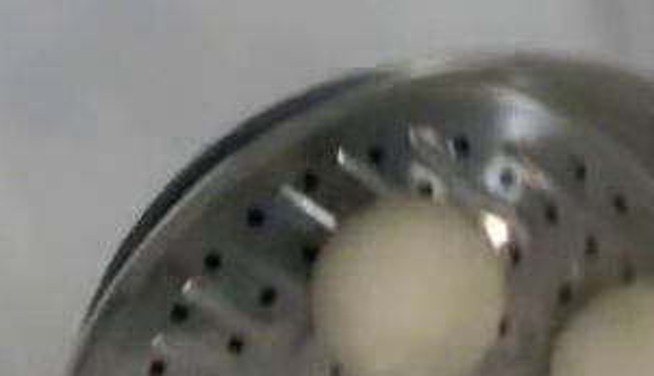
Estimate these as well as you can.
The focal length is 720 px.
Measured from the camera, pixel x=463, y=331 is 252 mm away.
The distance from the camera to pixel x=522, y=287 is 300 mm.
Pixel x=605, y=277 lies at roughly 306 mm from the camera.
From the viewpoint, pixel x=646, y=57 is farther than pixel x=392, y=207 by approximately 194 mm.
